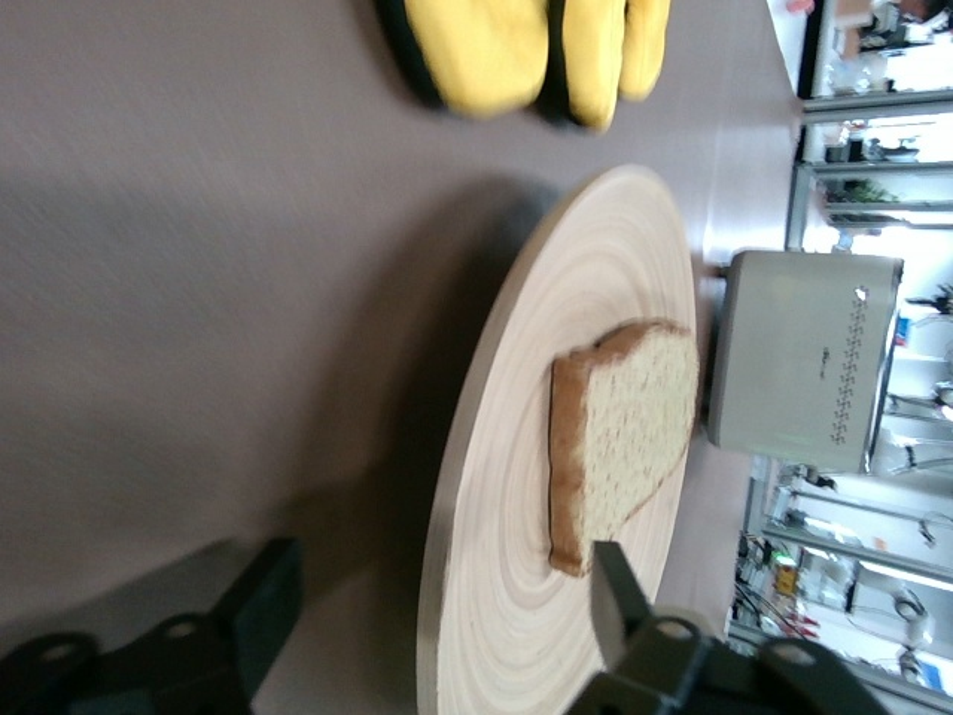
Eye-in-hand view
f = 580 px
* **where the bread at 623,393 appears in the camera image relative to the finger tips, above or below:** above
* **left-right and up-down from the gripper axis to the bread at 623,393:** right: 82 millimeters, up: 36 millimeters
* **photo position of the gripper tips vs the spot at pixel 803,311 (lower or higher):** lower
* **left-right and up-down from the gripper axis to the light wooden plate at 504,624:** right: 20 millimeters, down: 62 millimeters
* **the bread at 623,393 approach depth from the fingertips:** 132 millimeters
